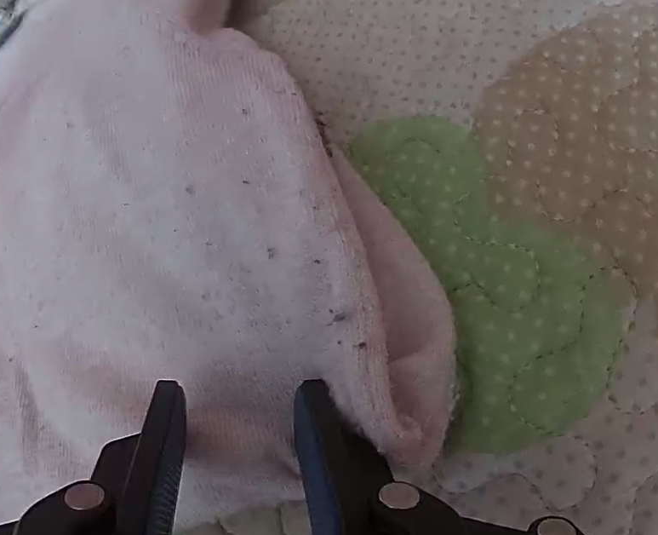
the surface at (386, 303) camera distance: 117 mm
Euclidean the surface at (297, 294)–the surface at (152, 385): 48 mm
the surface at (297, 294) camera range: 115 mm
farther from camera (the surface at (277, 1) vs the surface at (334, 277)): the surface at (277, 1)
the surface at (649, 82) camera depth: 111 mm
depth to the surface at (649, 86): 111 mm
